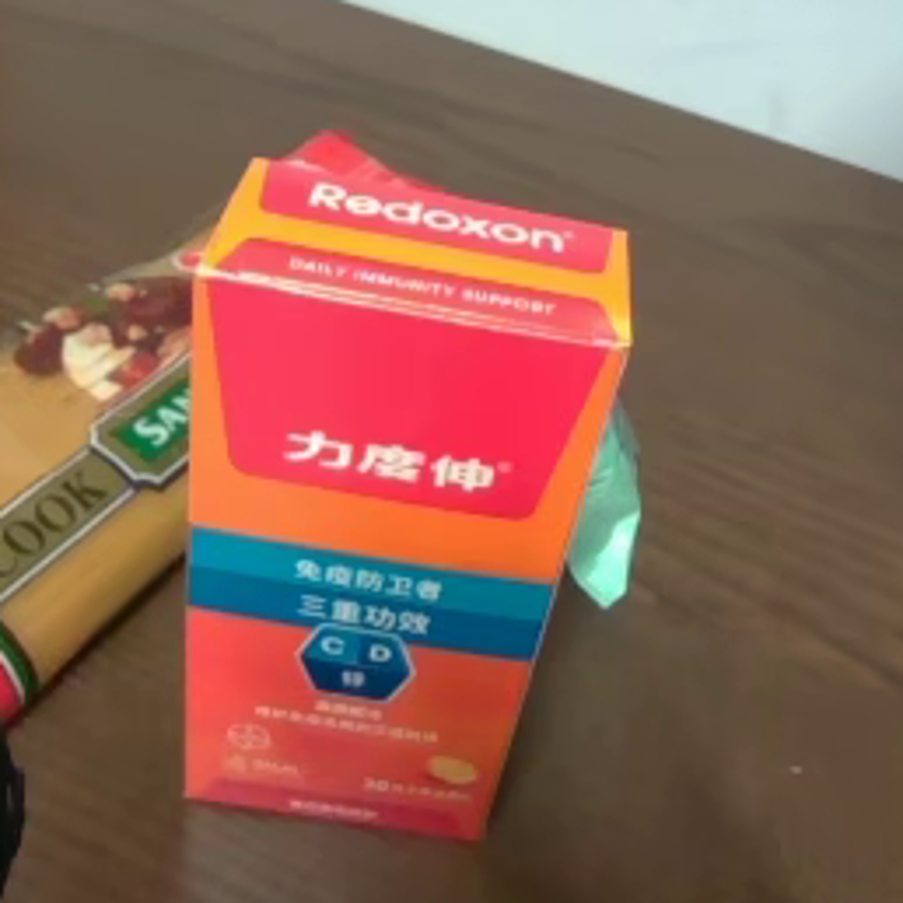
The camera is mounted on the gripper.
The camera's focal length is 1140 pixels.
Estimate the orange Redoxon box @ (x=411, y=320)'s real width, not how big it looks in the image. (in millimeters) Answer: 66 millimeters.
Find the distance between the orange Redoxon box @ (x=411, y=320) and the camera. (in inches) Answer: 6.9 inches.
